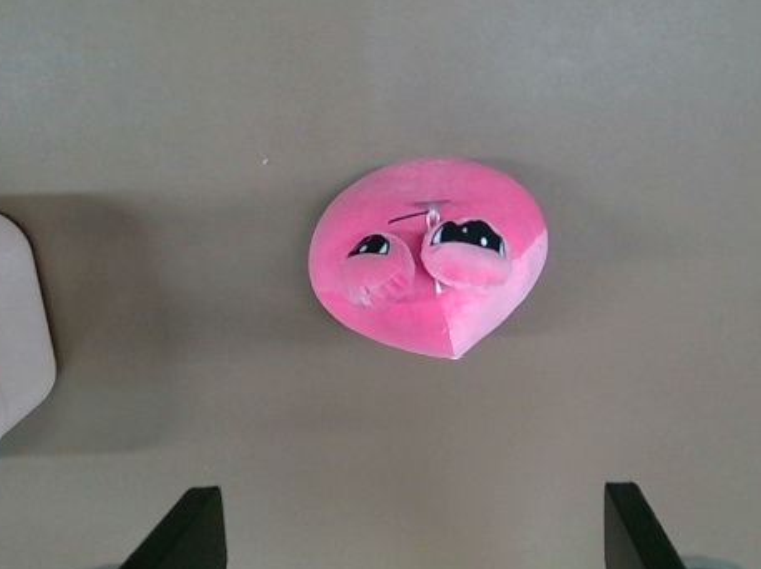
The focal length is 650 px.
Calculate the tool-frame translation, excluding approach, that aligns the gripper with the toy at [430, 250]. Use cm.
Left by 0.5 cm, then up by 3.8 cm.
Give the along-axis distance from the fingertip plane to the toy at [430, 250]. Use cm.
25.2 cm.
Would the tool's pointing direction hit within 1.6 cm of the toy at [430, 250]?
No.
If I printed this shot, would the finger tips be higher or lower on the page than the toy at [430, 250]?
Lower.
